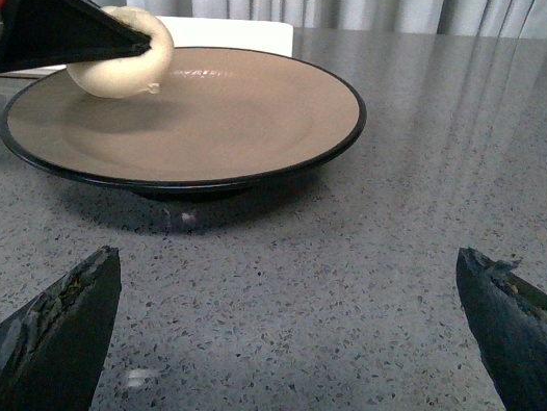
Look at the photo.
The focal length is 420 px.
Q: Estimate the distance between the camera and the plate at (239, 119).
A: About 31.0 centimetres
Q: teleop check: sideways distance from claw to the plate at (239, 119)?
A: 1.3 centimetres to the left
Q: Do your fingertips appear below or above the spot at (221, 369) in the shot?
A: Above
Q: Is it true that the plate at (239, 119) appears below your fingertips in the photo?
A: No
